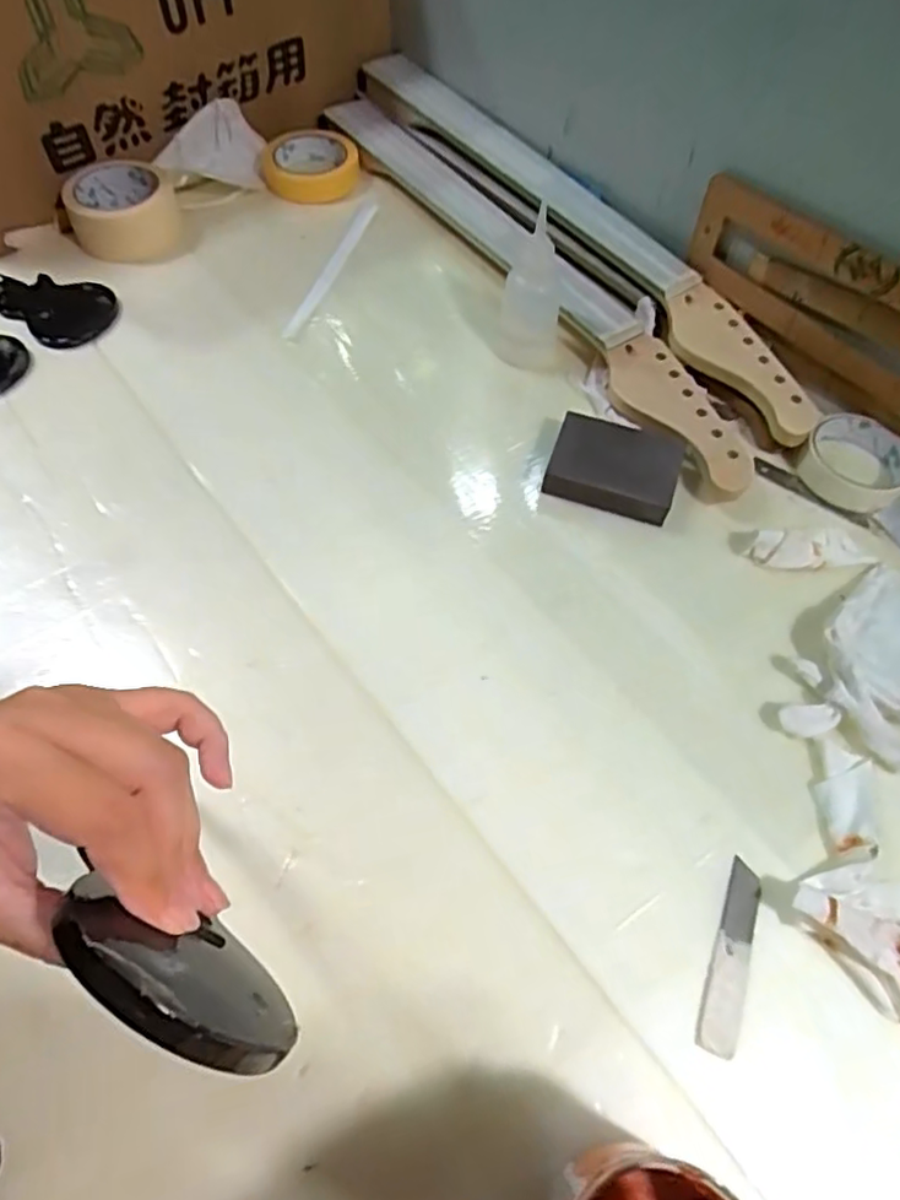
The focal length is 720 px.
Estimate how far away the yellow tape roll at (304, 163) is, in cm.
77.1
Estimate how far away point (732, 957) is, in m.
0.39
